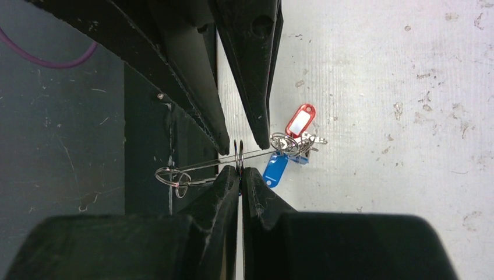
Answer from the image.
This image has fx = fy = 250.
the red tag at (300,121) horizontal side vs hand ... Right
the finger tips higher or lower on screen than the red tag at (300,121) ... Lower
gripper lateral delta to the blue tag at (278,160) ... Right: 0.046 m
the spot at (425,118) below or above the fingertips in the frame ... Above
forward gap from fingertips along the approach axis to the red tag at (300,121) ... 0.143 m
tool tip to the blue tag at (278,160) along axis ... 0.106 m
